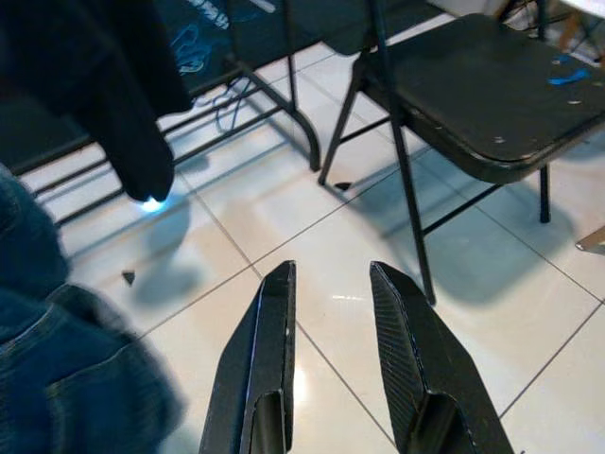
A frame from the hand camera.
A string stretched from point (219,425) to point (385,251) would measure 87.4 cm.
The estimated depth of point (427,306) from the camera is 8.7 cm.
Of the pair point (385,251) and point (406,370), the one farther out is point (385,251).
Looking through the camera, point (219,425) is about 6.5 cm away.
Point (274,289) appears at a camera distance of 9.3 cm.
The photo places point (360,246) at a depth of 92.3 cm.
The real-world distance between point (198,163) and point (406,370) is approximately 109.3 cm.
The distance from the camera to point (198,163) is 110.2 cm.
